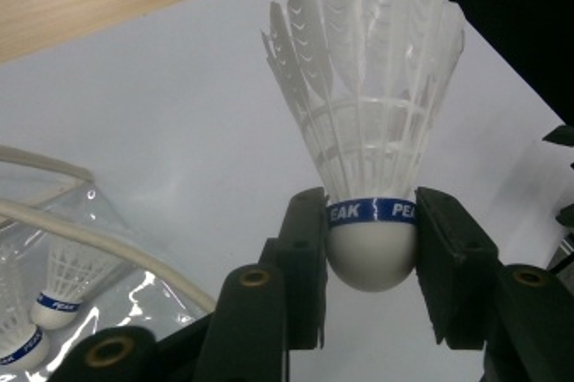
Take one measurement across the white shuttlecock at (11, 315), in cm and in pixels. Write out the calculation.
True span ~ 7.4 cm
Edge pixels: (11, 250), (11, 367)
Apparent span = 367 - 250 = 117 px
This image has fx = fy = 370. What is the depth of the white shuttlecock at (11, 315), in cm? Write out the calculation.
Distance = focal length * true span / apparent span = 370 * 7.4 / 117 = 23.4 cm
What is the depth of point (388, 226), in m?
0.092
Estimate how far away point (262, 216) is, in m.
0.341
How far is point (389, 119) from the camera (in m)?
0.092
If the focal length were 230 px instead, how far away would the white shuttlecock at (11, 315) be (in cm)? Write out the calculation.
Distance = focal length * true span / apparent span = 230 * 7.4 / 117 = 14.5 cm
